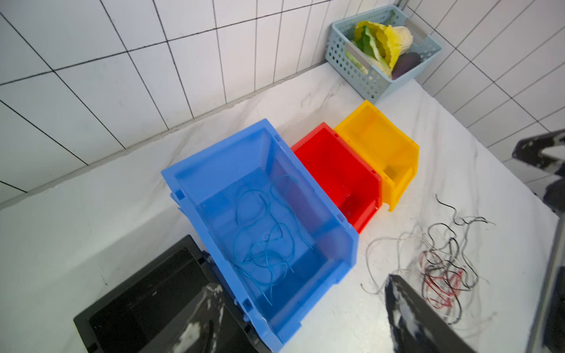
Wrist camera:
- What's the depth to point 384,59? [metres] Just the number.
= 0.504
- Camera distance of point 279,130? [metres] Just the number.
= 0.427
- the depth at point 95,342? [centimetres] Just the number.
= 18.7
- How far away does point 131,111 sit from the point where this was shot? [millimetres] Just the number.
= 293
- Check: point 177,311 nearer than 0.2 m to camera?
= No.
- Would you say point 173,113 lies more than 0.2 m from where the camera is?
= Yes.
